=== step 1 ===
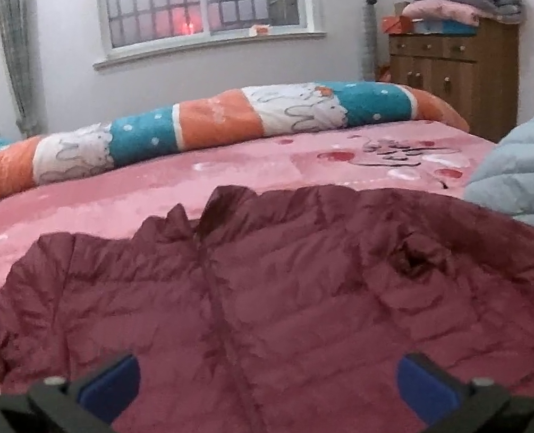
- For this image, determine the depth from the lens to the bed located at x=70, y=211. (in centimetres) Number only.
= 79.0
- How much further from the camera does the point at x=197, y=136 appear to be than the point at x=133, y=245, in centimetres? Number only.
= 61.7
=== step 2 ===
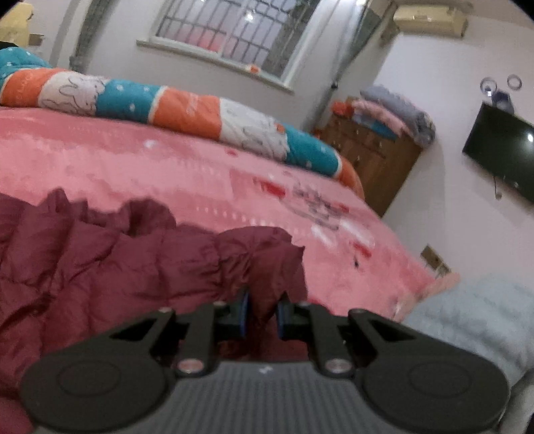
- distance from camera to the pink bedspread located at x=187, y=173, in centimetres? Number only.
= 49.7
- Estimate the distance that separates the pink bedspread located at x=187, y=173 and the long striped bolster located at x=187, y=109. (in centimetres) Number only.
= 37.3
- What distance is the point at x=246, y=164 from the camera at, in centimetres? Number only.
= 70.6
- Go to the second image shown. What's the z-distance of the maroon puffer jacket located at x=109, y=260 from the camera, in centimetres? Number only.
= 17.4
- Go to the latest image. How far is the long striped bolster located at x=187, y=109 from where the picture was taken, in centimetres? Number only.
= 74.4
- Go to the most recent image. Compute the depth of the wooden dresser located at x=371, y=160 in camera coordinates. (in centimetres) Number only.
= 158.6
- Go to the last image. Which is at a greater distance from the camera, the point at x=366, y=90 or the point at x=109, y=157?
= point at x=366, y=90
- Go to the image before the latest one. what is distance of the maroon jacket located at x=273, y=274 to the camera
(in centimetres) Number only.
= 43.8
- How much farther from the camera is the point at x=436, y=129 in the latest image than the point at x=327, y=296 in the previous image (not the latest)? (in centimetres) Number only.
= 99.0
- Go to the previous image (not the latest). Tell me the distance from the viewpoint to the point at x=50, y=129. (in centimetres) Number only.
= 228.8
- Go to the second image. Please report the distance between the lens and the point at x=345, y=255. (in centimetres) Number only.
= 46.7
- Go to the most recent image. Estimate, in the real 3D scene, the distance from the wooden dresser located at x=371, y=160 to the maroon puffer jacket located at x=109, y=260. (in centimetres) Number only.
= 169.8
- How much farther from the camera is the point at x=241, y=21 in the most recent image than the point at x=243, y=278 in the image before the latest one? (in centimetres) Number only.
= 134.4
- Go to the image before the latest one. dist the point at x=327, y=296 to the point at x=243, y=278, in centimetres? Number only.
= 10.0
